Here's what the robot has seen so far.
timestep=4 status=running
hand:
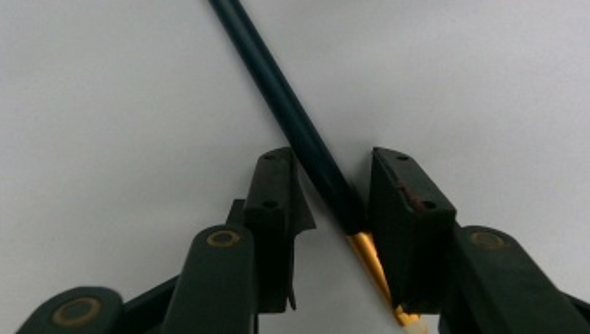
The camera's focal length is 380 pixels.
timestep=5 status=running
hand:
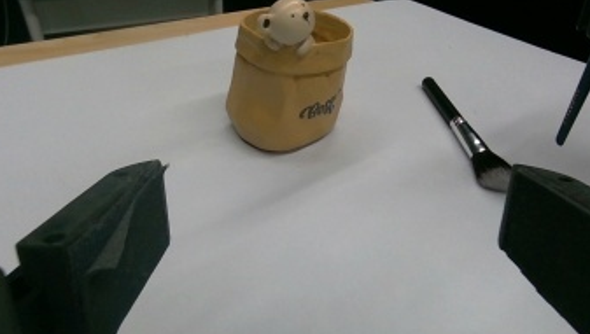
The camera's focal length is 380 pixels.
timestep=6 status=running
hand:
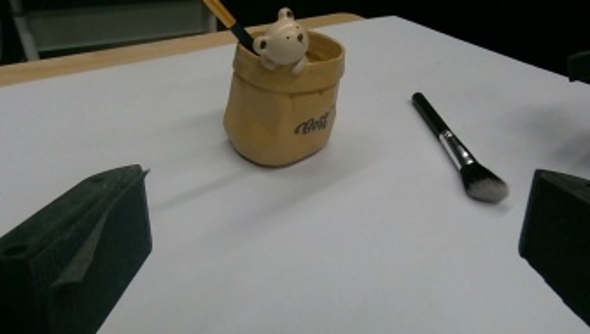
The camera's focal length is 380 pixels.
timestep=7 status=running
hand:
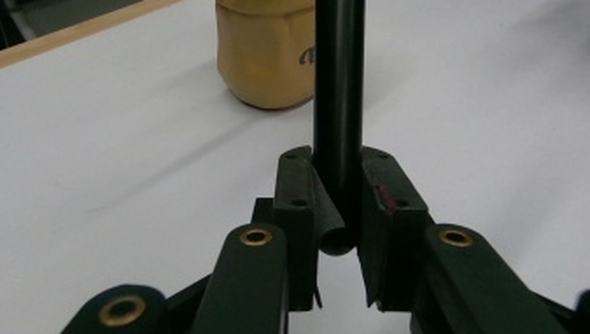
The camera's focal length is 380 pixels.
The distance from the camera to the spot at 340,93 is 0.08 metres.
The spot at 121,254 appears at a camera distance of 0.17 metres.
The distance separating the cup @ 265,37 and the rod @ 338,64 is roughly 0.13 metres.
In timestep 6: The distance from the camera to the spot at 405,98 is 0.39 metres.
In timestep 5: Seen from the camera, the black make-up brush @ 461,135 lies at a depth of 0.29 metres.
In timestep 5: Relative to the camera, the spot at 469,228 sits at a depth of 0.23 metres.
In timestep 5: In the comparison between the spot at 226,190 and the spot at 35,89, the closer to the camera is the spot at 226,190.
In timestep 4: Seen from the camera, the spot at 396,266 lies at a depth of 0.08 metres.
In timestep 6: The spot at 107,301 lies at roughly 0.07 metres from the camera.
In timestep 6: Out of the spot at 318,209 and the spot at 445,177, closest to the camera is the spot at 318,209.
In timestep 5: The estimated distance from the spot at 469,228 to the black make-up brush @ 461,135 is 0.09 metres.
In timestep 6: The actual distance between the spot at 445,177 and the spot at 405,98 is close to 0.13 metres.
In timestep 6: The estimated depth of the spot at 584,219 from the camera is 0.07 metres.
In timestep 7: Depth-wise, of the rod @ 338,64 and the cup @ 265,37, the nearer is the rod.
